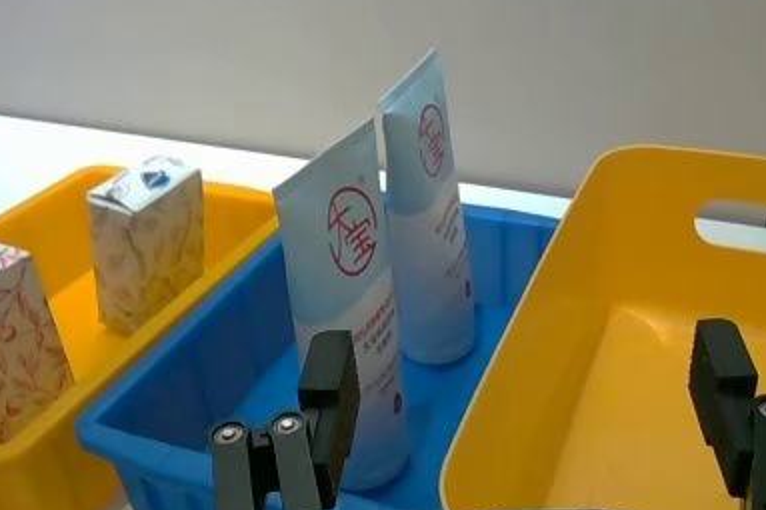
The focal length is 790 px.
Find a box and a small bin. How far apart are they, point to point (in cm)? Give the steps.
Box: pixel (145, 213), depth: about 43.4 cm
Small bin: pixel (225, 363), depth: about 41.6 cm
Gap in the image plane: about 9.5 cm
Depth gap = 43.4 - 41.6 = 1.8 cm
Total distance = sqrt(gap in the image plane^2 + depth gap^2) = sqrt(9.5^2 + 1.8^2) = 9.7 cm
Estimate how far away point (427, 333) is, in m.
0.451
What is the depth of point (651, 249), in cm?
48.9
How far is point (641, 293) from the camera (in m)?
0.504
